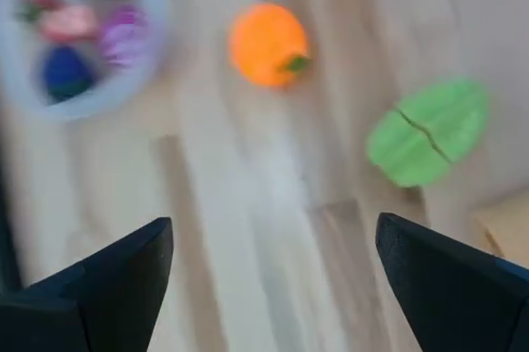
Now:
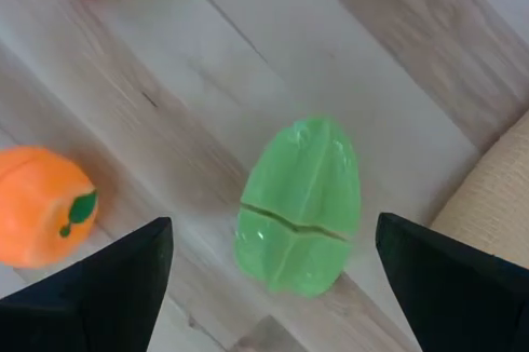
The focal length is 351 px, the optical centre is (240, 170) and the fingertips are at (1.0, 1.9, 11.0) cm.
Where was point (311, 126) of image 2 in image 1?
[465, 89]
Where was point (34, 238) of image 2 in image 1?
[270, 62]
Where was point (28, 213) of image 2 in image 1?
[276, 46]
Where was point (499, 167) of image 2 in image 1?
out of view
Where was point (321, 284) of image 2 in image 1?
[410, 180]
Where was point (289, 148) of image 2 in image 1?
[442, 93]
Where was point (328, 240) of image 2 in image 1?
[435, 154]
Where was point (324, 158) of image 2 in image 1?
[460, 108]
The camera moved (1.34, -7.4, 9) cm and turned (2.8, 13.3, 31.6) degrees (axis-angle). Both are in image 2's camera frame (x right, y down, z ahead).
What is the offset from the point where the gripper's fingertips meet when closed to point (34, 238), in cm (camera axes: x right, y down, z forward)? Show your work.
Match in image 1: (270, 62)
Lens distortion: small
Without the rotation = (270, 62) rotated by (-2.8, -13.3, -31.6) degrees = (135, 100)
Shift in y = 100 - 238 = -138 px
Pixels from centre = 100 - 170 = -70 px
Depth = (focal length × move down - pixels from centre × move ahead) / shift = (351 × (-7.4) - (-70) × 9) / (-138) = (-2597.4 - (-630)) / (-138) = -1967.4 / (-138) = 14.3 cm
Right of the camera = (x - centre x) × depth / focal length = (34 - 240) × 14.3 / 351 = -8.4 cm
Down from the camera = (y - centre y) × depth / focal length = (238 - 170) × 14.3 / 351 = 2.8 cm
From the fingertips = (right, down, depth) - fingertips = (-8.4, 2.8, 14.3) - (1.0, 1.9, 11.0) = (-9.4, 0.9, 3.3) cm
If I closed now, would that point be between the fingertips? no
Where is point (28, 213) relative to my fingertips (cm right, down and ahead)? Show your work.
Match in image 1: (276, 46)
Lens distortion: small
Without the rotation = (276, 46) rotated by (-2.8, -13.3, -31.6) degrees = (132, 83)
Shift in y = 83 - 213 = -130 px
Pixels from centre = 83 - 170 = -87 px
Depth = (focal length × move down - pixels from centre × move ahead) / shift = (351 × (-7.4) - (-87) × 9) / (-130) = (-2597.4 - (-783)) / (-130) = -1814.4 / (-130) = 14.0 cm
Right of the camera = (x - centre x) × depth / focal length = (28 - 240) × 14.0 / 351 = -8.5 cm
Down from the camera = (y - centre y) × depth / focal length = (213 - 170) × 14.0 / 351 = 1.7 cm
From the fingertips = (right, down, depth) - fingertips = (-8.5, 1.7, 14.0) - (1.0, 1.9, 11.0) = (-9.5, -0.2, 3.0) cm
If I closed now, would that point be between the fingertips? no
